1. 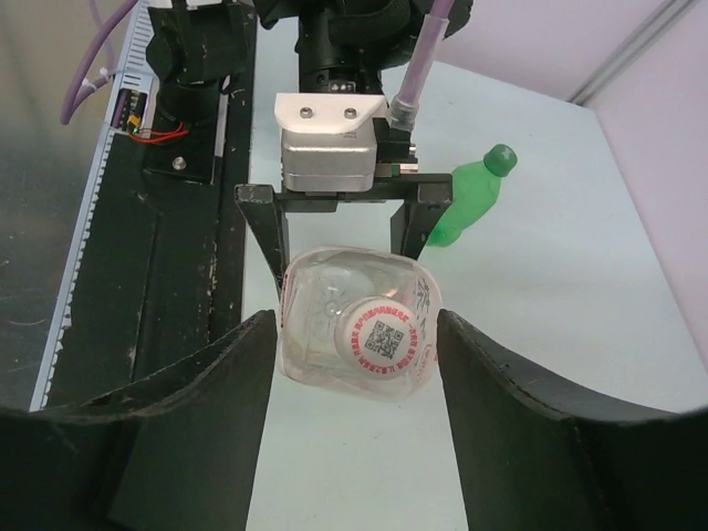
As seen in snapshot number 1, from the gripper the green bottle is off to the right.
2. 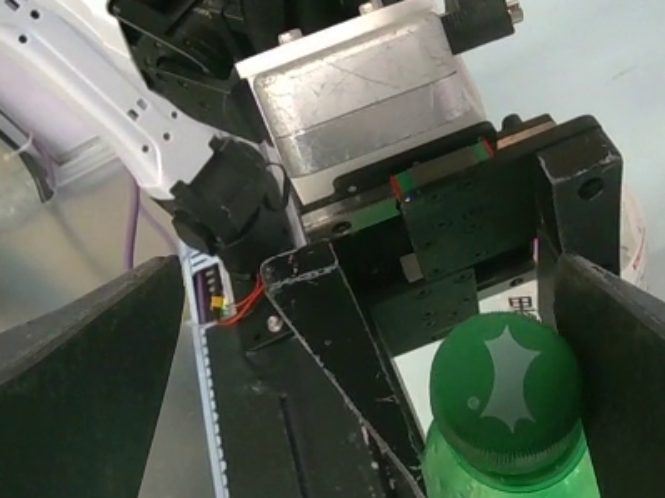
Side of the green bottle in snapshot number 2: right.
